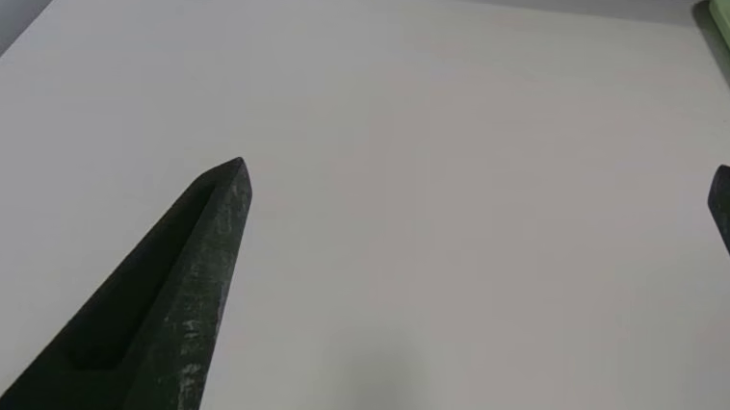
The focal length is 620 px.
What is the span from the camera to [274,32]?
377 mm

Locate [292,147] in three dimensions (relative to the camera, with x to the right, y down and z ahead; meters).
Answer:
(-0.034, -0.028, 0.307)

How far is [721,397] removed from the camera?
218mm

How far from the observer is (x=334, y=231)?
27.1cm

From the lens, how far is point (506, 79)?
0.354 meters

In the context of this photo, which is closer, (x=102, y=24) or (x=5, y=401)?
(x=5, y=401)

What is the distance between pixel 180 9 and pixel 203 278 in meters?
0.331

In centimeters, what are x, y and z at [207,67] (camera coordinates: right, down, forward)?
(-8.5, -7.5, 34.9)

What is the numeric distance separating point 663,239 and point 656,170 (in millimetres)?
48

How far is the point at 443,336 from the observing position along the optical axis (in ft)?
0.772

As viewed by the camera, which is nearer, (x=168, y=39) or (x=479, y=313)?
(x=479, y=313)

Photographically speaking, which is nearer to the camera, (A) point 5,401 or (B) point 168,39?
(A) point 5,401

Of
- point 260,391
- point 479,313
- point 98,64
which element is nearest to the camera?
point 260,391

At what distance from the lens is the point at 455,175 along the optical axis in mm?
297

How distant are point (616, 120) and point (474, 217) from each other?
116 mm

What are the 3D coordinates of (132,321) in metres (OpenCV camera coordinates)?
(-0.030, 0.015, 0.085)

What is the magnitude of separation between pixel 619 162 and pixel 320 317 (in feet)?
0.573

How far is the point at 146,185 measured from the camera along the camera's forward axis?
0.940ft

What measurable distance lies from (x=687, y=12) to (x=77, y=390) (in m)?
0.463

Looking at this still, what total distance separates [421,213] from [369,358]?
7.7 cm

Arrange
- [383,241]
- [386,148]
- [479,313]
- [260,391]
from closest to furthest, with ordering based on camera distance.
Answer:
[260,391], [479,313], [383,241], [386,148]

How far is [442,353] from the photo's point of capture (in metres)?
0.231

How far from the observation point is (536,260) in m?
0.262
